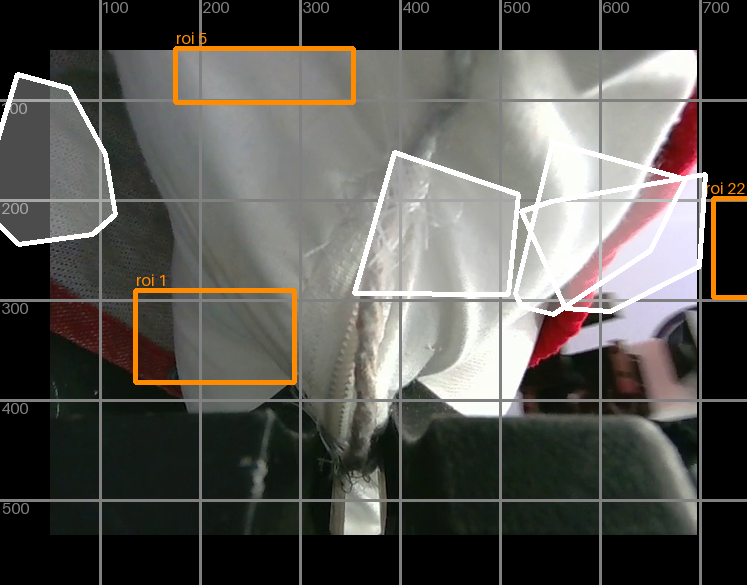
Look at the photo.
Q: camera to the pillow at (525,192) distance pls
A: 9.8 cm.
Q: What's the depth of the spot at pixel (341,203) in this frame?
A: 9.0 cm.
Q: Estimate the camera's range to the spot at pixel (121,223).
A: 18.7 cm.
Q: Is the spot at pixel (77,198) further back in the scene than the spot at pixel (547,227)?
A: Yes.
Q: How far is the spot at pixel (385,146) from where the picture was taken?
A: 9.3 cm.
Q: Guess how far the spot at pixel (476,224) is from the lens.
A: 9.8 cm.
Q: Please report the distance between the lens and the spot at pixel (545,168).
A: 9.6 cm.
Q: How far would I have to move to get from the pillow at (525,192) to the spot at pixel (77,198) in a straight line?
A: 18.1 cm.
